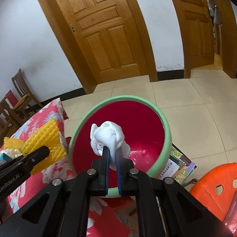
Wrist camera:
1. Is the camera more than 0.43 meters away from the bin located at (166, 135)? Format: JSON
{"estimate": false}
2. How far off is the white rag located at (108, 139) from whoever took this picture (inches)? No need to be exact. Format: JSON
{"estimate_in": 4}
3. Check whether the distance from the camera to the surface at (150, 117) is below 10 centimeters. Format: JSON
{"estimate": false}
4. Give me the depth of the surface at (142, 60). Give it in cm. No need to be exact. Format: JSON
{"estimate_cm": 129}
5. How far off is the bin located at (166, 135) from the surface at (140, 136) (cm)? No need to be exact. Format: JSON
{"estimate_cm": 20}
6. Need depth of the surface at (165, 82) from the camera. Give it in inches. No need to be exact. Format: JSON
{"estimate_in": 47}
